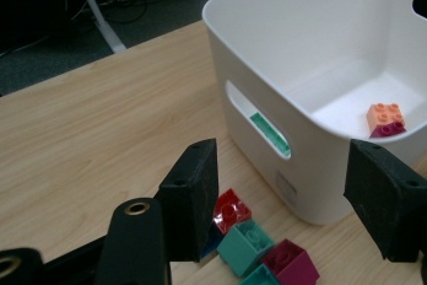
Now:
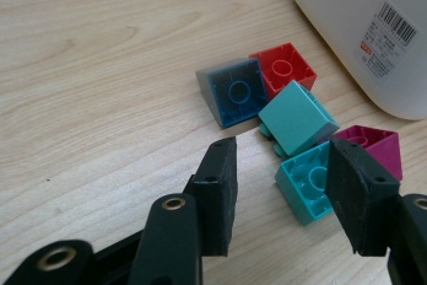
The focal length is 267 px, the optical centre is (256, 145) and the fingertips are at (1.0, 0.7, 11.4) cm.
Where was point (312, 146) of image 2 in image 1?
[256, 267]
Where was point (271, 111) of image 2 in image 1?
[223, 247]
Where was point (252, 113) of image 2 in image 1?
[212, 248]
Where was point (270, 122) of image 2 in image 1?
[224, 253]
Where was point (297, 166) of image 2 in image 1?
[246, 284]
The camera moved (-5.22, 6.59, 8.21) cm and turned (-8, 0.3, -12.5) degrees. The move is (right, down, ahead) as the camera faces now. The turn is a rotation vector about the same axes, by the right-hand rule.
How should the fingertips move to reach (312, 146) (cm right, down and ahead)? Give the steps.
Match in image 1: (256, 267)
Lens distortion: small
With the camera's turn undone = (256, 267) rotated by (8, -0.3, 12.5) degrees = (233, 222)
Shift in x = 233 - 312 = -79 px
Pixels from centre = 233 - 256 = -23 px
Depth = (focal length * move right - pixels from centre * move ahead) / shift = (267 * (-5.22) - (-23) * 8.21) / (-79) = (-1393.74 - (-188.83)) / (-79) = -1204.91 / (-79) = 15.3 cm
Right of the camera = (x - centre x) * depth / focal length = (312 - 256) * 15.3 / 267 = 3.2 cm
Down from the camera = (y - centre y) * depth / focal length = (146 - 145) * 15.3 / 267 = 0.1 cm
From the fingertips = (right, down, depth) - fingertips = (3.2, 0.1, 15.3) - (1.0, 0.7, 11.4) = (2.2, -0.6, 3.9) cm
Between the fingers? no
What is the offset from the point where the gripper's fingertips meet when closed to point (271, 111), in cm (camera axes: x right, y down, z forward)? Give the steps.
Match in image 1: (223, 247)
Lens distortion: small
With the camera's turn undone = (223, 247) rotated by (8, -0.3, 12.5) degrees = (206, 197)
Shift in y = 197 - 111 = 86 px
Pixels from centre = 197 - 145 = 52 px
Depth = (focal length * move down - pixels from centre * move ahead) / shift = (267 * 6.59 - 52 * 8.21) / 86 = (1759.53 - 426.92) / 86 = 1332.61 / 86 = 15.5 cm
Right of the camera = (x - centre x) * depth / focal length = (271 - 256) * 15.5 / 267 = 0.9 cm
Down from the camera = (y - centre y) * depth / focal length = (111 - 145) * 15.5 / 267 = -2.0 cm
From the fingertips = (right, down, depth) - fingertips = (0.9, -2.0, 15.5) - (1.0, 0.7, 11.4) = (-0.1, -2.7, 4.1) cm
Between the fingers? no
